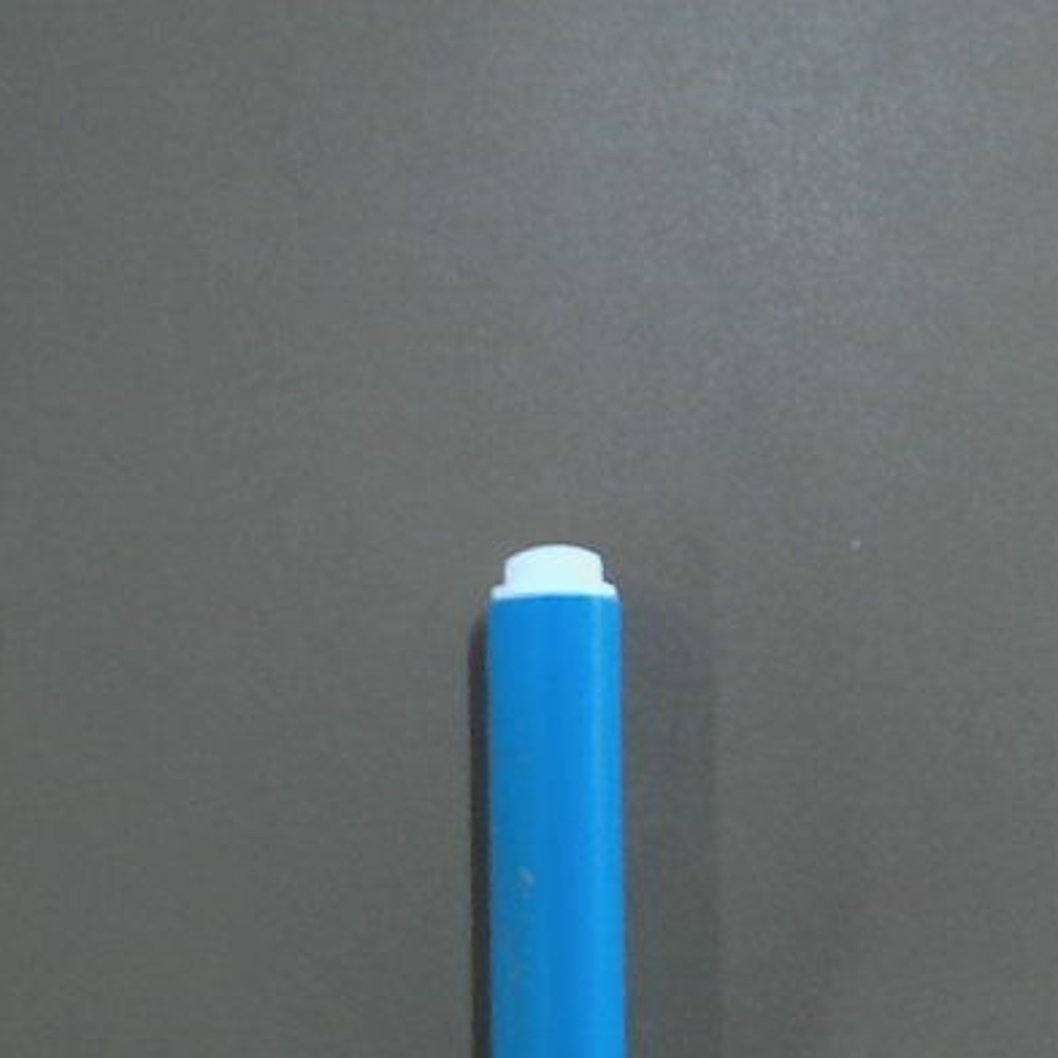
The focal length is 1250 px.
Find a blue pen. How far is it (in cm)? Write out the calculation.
Location: (553, 656)
Edges: (490, 923), (619, 922)
Size in pixels = √((619 − 490)² + (923 − 922)²) = 129 px
Physical size ≈ 1.5 cm
Depth = focal length × physical size ÷ size in pixels = 1250 × 1.5 ÷ 129 = 14.5 cm
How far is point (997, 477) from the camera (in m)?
0.16
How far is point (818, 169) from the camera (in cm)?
16.5
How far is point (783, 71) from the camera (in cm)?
16.6
